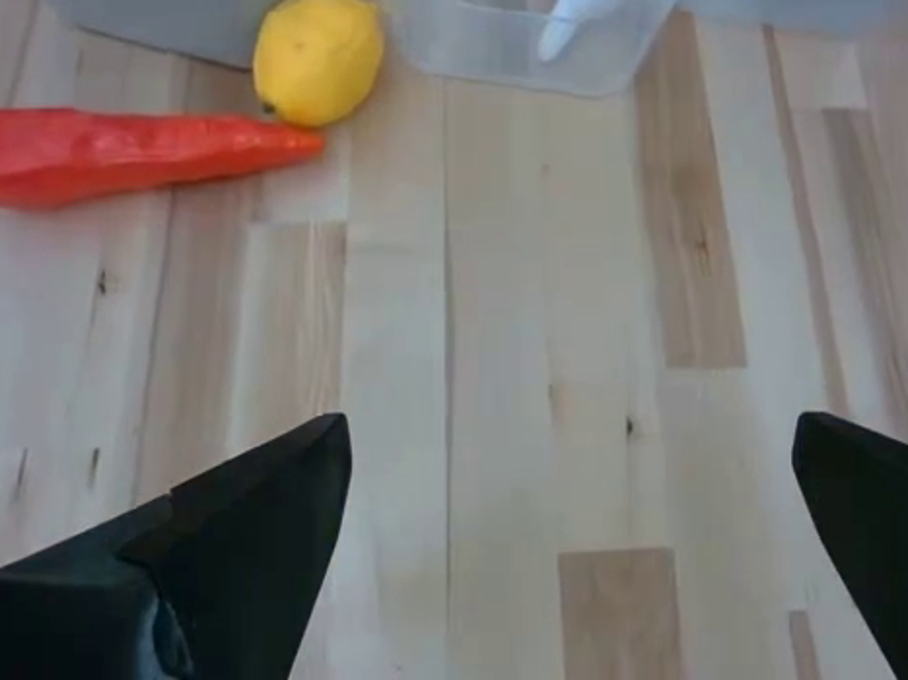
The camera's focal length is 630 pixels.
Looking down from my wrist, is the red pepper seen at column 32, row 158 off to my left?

yes

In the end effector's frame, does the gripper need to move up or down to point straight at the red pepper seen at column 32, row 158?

up

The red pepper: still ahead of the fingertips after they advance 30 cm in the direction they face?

no

